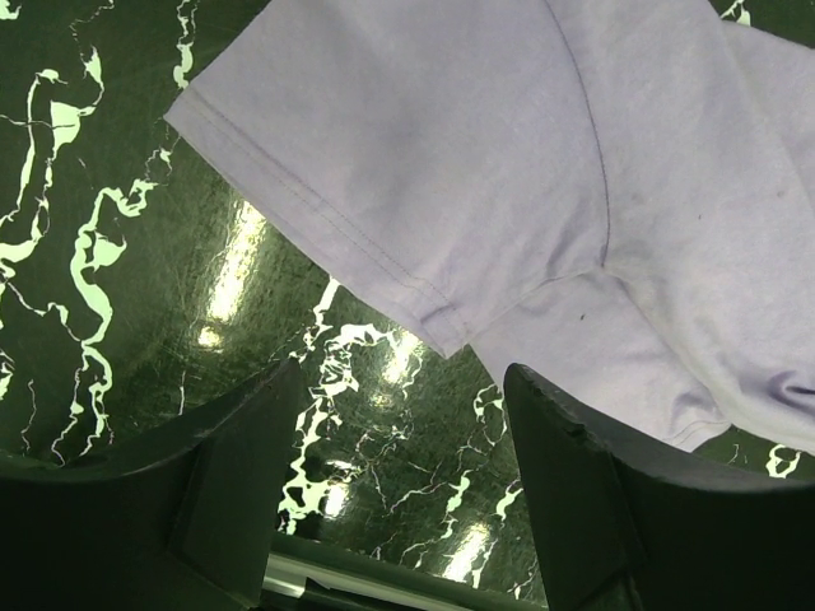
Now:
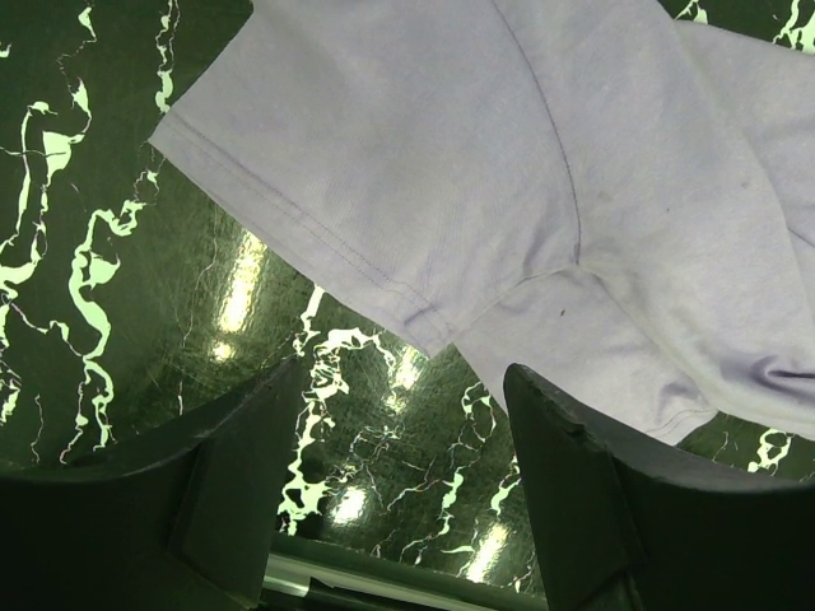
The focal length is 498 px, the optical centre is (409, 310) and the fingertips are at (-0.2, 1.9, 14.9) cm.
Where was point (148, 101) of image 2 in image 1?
[166, 75]
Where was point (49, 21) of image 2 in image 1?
out of view
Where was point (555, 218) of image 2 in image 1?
[585, 218]
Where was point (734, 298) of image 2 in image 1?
[759, 310]
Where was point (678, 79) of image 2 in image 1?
[721, 81]
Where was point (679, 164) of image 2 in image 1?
[715, 170]
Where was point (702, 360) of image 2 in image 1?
[721, 372]
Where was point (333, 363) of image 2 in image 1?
[343, 359]
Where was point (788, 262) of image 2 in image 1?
out of view
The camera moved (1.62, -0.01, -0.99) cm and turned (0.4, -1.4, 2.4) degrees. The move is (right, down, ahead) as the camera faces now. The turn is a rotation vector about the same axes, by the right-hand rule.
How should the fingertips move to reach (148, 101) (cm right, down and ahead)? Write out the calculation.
Match in image 1: (166, 75)
Lens distortion: small
With the camera's turn undone = (166, 75) rotated by (-0.4, 1.4, -2.4) degrees = (172, 92)
Disparity in x = 172 - 148 = 24 px
Pixels from centre = 172 - 409 = -237 px
Depth = (focal length * move right - pixels from centre * move ahead) / disparity = (498 * 1.62 - (-237) * (-0.99)) / 24 = (806.76 - 234.63) / 24 = 572.13 / 24 = 23.8 cm
Right of the camera ~ -12.6 cm
Down from the camera ~ -10.1 cm
From the fingertips = (right, down, depth) - fingertips = (-12.6, -10.1, 23.8) - (-0.2, 1.9, 14.9) = (-12.4, -12.0, 8.9) cm
Would the fingertips close on that exact spot? no
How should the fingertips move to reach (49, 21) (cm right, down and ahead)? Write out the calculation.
Match in image 1: out of view, so can't triangulate
Estimated depth ~ 22.3 cm
Right of the camera ~ -16.3 cm
Down from the camera ~ -13.1 cm
From the fingertips = (right, down, depth) - fingertips = (-16.3, -13.1, 22.3) - (-0.2, 1.9, 14.9) = (-16.1, -15.0, 7.4) cm
Would the fingertips close on that exact spot? no
